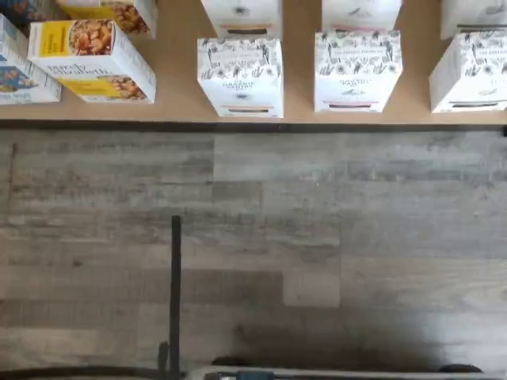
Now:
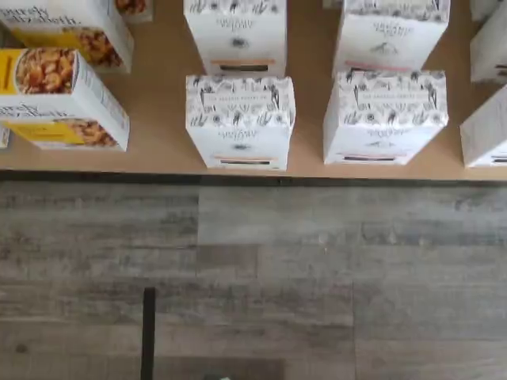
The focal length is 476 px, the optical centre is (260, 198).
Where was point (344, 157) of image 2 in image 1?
[328, 105]
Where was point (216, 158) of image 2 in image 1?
[224, 107]
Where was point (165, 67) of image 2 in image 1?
[185, 34]
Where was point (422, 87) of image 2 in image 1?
[381, 44]
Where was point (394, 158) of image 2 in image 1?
[369, 105]
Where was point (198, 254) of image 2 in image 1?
[214, 189]
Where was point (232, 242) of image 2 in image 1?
[241, 179]
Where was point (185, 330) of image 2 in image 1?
[204, 248]
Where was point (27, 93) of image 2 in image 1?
[78, 54]
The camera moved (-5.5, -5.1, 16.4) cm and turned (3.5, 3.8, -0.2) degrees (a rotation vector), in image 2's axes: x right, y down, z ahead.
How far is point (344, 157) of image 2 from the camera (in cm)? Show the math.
Match in image 1: (328, 105)
Lens distortion: small
Corrected for the turn = (328, 105) rotated by (-3.5, -3.8, 0.2) degrees = (296, 136)
Disparity in x = 296 - 344 = -48 px
Pixels from centre = 296 - 260 = 36 px
Depth = (focal length × move right - pixels from centre × move ahead) / disparity = (476 × (-5.5) - 36 × 16.4) / (-48) = (-2618 - 590.4) / (-48) = -3208.4 / (-48) = 66.8 cm
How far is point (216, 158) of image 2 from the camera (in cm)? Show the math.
Match in image 1: (224, 107)
Lens distortion: small
Corrected for the turn = (224, 107) rotated by (-3.5, -3.8, 0.2) degrees = (193, 136)
Disparity in x = 193 - 216 = -23 px
Pixels from centre = 193 - 260 = -67 px
Depth = (focal length × move right - pixels from centre × move ahead) / disparity = (476 × (-5.5) - (-67) × 16.4) / (-23) = (-2618 - (-1098.8)) / (-23) = -1519.2 / (-23) = 66.1 cm
